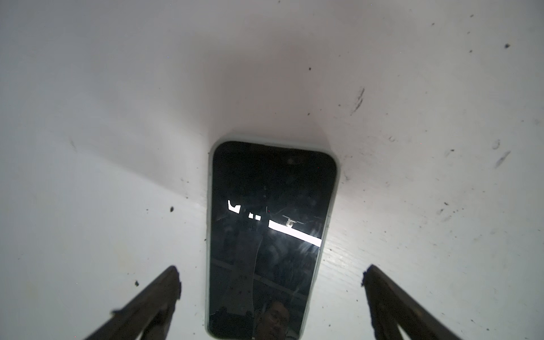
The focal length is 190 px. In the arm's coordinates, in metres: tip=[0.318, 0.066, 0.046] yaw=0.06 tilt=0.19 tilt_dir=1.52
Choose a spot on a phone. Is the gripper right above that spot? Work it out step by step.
Phone: at (272, 184)
Going straight down, the gripper lands at: (267, 230)
Gap right in the picture ≈ 0.003 m
Gap up in the picture ≈ 0.031 m
Picture right, in the arm's axes = (cos(yaw), sin(yaw)) = (cos(0.06), sin(0.06)) = (0.998, 0.060)
Picture up, in the arm's axes = (-sin(yaw), cos(yaw)) = (-0.060, 0.998)
Move = gap right · picture right + gap up · picture up = 0.003 · (0.998, 0.060) + 0.031 · (-0.060, 0.998) = (0.001, 0.031) m
New position = tip + move = (0.318, 0.066) + (0.001, 0.031) = (0.319, 0.097) m
Distance to move = √(0.001² + 0.031²) = 0.031 m
Lined up (within 0.02 m)? 0.031 ≥ 0.02, so no
